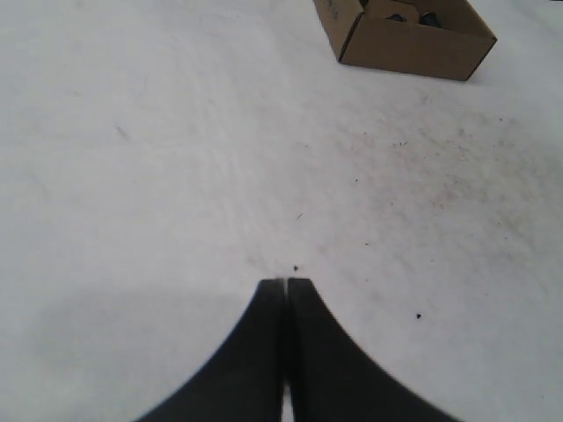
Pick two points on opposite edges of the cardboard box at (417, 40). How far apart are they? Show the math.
Physical span ≈ 15.9 cm
Opposite edges: (329, 40), (495, 40)
Span in the image = 495 - 329 = 166 px
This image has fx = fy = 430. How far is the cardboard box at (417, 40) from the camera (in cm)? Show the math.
Distance = focal length * physical span / span in the image = 430 * 15.9 / 166 = 41.2 cm
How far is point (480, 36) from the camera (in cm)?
43.4
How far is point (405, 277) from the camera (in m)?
0.268
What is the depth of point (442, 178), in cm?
34.1
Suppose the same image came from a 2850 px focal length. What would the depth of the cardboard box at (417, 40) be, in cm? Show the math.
Distance = focal length * physical span / span in the image = 2850 * 15.9 / 166 = 273.0 cm
